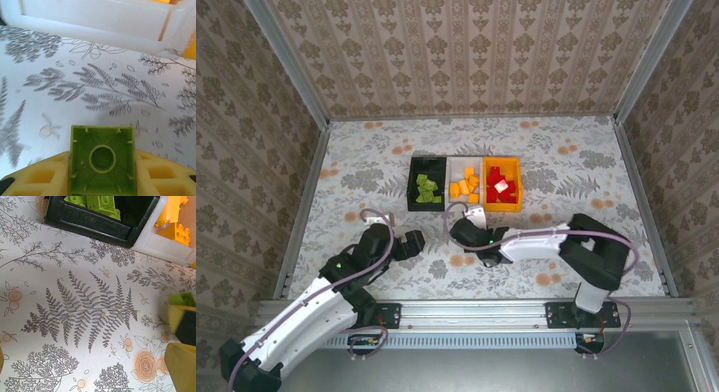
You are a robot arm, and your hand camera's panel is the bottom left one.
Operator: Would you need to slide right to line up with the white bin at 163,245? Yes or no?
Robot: Yes.
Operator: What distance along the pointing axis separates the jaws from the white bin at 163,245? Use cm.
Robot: Moving straight along its axis, the tool tip reaches the level of the white bin at 163,245 after 16.8 centimetres.
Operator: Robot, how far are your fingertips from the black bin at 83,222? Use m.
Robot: The gap from the gripper tips to the black bin at 83,222 is around 0.149 metres.
